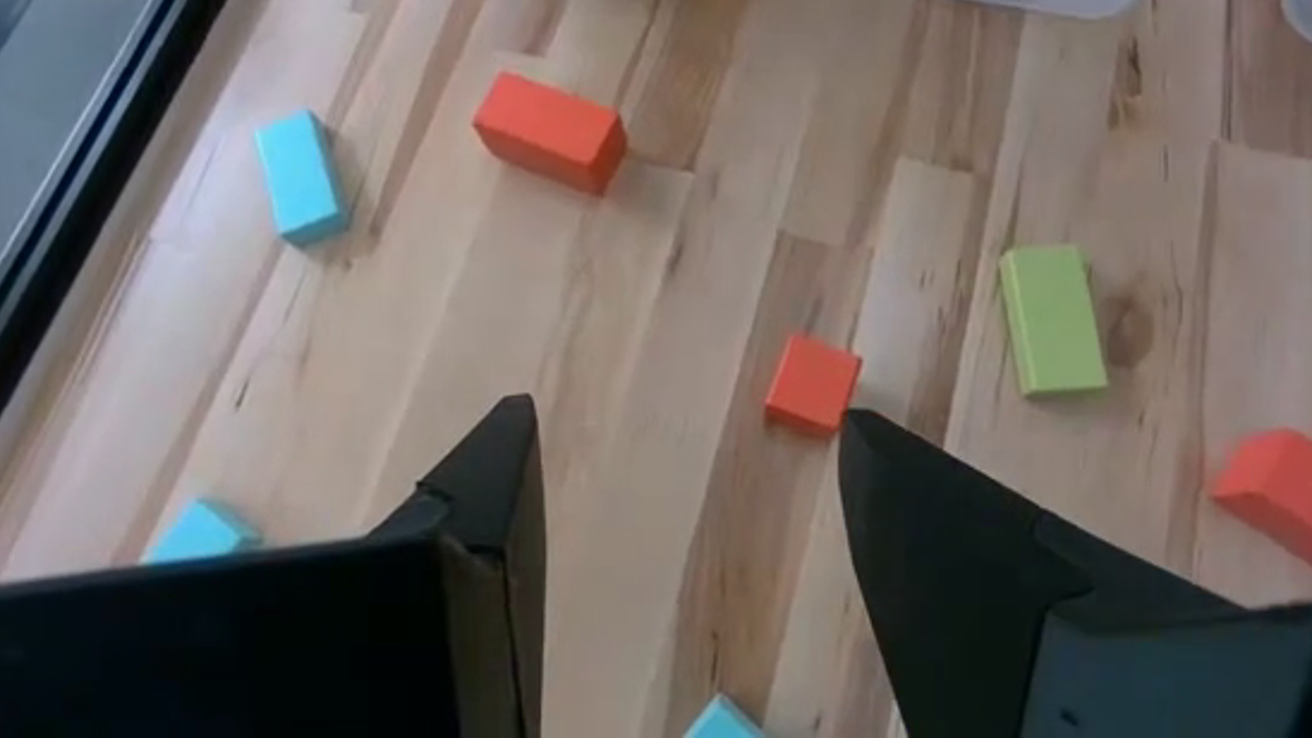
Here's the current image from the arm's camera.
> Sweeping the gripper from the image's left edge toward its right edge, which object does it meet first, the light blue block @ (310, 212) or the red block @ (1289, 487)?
The light blue block
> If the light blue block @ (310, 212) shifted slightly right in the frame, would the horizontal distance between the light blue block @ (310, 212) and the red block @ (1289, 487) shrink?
Yes
